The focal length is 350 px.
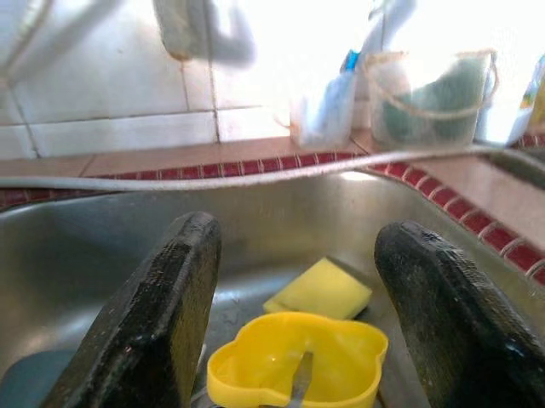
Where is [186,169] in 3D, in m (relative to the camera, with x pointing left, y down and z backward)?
(0.087, -0.031, -0.330)

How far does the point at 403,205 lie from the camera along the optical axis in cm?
31.5

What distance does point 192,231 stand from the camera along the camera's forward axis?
8.5 cm

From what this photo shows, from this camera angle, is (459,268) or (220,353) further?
(220,353)

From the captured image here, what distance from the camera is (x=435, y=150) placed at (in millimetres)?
327

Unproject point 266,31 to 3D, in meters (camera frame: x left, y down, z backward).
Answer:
(0.009, -0.176, -0.353)

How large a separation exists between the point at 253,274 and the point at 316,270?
6.9 centimetres

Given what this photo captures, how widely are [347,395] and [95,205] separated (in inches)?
10.22

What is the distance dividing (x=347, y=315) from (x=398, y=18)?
1.062 ft

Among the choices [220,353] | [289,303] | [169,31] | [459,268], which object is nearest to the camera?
[459,268]

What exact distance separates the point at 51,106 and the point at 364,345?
0.37 m

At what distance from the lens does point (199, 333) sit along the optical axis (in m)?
0.08

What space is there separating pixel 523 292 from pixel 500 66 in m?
0.24

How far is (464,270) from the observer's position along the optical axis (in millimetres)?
70

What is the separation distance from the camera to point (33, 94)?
0.33m

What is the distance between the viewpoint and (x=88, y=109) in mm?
348

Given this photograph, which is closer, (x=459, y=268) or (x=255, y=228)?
(x=459, y=268)

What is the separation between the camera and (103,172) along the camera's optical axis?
32.4cm

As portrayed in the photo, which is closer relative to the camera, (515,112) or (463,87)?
(463,87)

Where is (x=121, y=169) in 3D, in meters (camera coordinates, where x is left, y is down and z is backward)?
(0.150, -0.032, -0.331)

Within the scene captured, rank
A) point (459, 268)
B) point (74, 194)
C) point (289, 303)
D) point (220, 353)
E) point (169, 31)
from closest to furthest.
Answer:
point (459, 268) → point (220, 353) → point (169, 31) → point (74, 194) → point (289, 303)

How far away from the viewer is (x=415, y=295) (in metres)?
0.08

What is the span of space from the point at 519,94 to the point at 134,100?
0.39 meters
